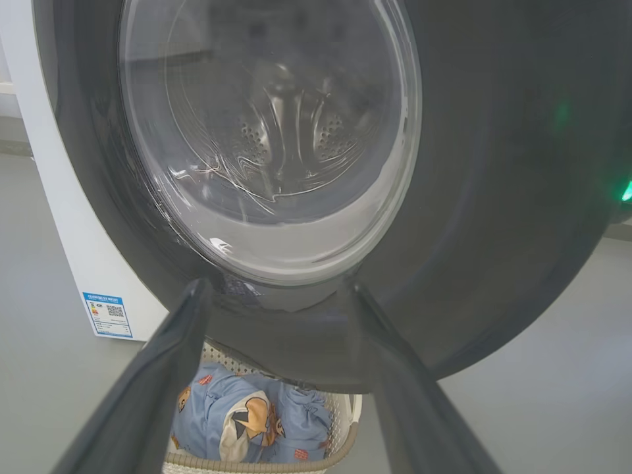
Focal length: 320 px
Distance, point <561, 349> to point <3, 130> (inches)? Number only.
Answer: 71.1
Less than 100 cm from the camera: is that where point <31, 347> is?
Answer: yep
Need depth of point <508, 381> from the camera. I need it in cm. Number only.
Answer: 66.5
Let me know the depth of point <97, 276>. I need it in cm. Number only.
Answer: 46.2
